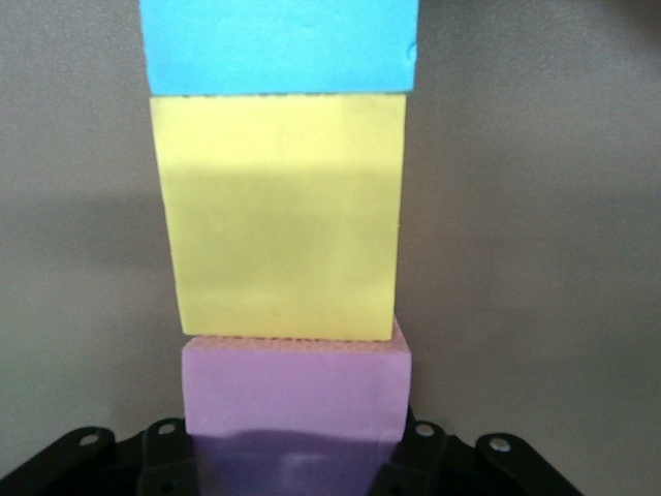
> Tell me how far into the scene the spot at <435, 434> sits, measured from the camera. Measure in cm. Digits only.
11.2
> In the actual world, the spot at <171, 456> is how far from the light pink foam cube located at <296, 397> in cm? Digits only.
3.3
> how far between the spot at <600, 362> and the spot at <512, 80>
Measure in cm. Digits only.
12.1
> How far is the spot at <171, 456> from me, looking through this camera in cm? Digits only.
9.7
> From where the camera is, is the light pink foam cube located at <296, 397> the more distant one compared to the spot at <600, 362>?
no
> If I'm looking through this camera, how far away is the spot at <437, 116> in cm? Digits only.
14.5
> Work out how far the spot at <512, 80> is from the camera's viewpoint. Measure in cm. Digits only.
14.0
